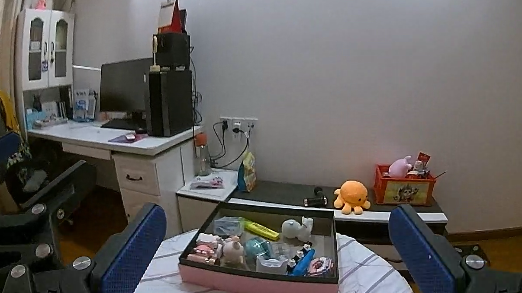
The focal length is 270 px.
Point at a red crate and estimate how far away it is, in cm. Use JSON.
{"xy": [404, 191], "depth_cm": 127.6}
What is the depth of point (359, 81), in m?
1.433
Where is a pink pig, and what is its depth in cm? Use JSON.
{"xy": [234, 250], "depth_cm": 45.9}
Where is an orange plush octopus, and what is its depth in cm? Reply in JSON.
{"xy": [351, 195], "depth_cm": 125.9}
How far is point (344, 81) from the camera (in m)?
1.452
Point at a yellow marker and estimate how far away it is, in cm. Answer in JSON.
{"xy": [258, 228], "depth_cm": 58.4}
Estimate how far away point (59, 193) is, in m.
0.095
